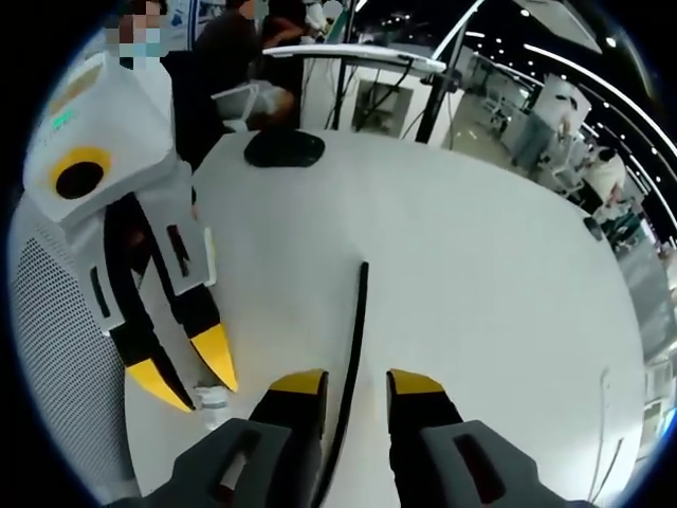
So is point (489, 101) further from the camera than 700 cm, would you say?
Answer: no
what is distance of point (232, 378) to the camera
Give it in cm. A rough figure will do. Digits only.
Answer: 11
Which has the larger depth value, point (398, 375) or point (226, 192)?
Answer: point (226, 192)
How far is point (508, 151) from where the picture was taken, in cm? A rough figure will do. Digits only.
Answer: 252
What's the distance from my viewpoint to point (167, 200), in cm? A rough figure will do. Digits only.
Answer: 8
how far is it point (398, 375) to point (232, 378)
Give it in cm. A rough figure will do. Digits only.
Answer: 10
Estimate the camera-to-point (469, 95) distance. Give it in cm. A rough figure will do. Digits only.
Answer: 332
